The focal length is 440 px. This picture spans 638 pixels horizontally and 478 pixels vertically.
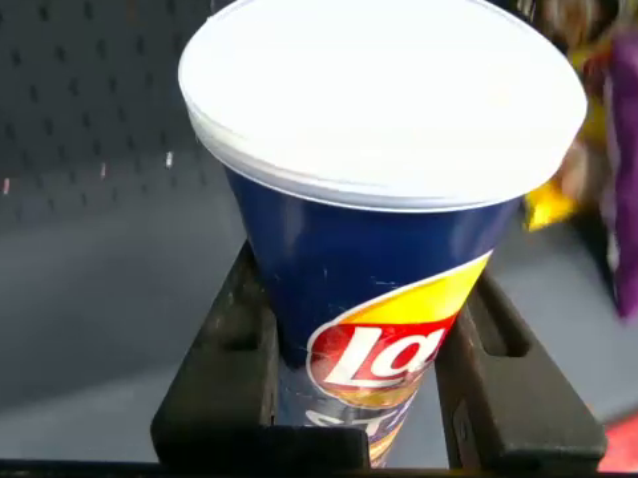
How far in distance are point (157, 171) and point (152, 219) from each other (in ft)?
0.129

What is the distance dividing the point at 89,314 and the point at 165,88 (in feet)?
0.542

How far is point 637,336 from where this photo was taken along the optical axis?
0.332m

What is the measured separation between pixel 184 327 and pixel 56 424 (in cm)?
9.1

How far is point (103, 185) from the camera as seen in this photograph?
1.122 feet

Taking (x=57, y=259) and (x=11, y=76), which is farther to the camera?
(x=57, y=259)

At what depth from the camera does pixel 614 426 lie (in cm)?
28.4

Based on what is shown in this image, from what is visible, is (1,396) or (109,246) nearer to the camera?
(1,396)

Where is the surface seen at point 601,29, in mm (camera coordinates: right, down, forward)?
(216, -161, 340)

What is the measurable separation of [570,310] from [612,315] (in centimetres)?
3.3

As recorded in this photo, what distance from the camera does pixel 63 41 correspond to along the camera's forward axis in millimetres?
262

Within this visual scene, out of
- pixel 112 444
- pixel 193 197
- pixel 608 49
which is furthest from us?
pixel 193 197

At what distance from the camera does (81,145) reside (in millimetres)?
314

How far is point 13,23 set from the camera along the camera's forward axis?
0.247 meters

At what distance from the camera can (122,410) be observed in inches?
10.31

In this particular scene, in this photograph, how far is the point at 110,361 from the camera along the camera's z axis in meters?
0.280

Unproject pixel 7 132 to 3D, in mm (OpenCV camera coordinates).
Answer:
(-207, -71, 289)
